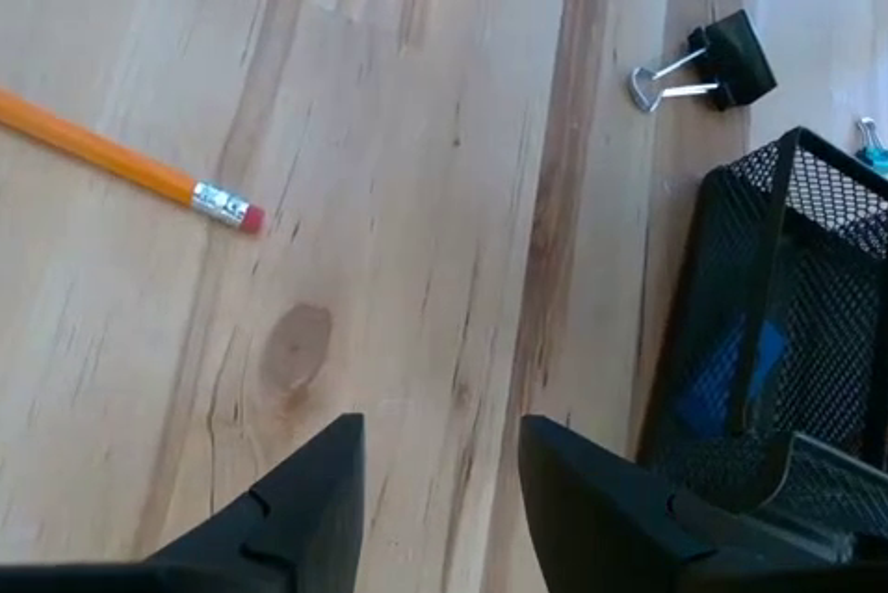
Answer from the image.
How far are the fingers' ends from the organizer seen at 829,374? 18.1 centimeters
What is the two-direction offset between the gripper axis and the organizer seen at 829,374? 14.6 centimeters right; 3.3 centimeters down
